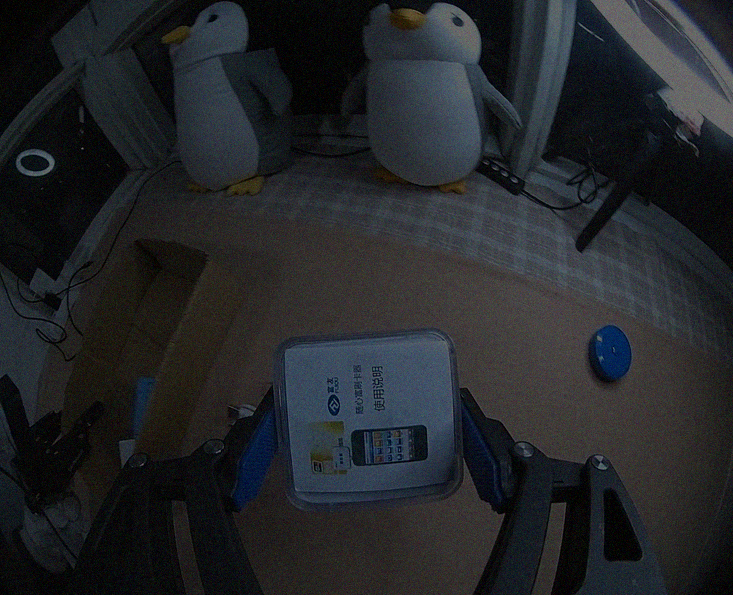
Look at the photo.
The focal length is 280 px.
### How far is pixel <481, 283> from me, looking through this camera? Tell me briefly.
Roughly 23.3 centimeters.

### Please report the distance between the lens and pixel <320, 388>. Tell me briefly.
9.6 centimeters.

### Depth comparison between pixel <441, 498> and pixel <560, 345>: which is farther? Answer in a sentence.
Pixel <560, 345> is farther.

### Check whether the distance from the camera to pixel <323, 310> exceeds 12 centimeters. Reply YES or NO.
YES.

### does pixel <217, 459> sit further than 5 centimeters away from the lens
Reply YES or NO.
YES.

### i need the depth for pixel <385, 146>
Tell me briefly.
About 24.8 centimeters from the camera.

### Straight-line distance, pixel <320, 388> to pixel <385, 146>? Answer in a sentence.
I'd say 25.2 centimeters.

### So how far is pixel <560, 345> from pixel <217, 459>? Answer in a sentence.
The distance is about 25.0 centimeters.

